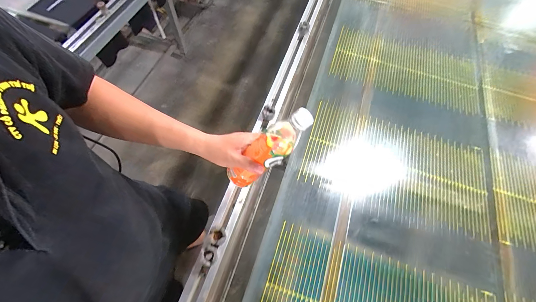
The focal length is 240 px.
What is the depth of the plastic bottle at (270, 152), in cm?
44.0
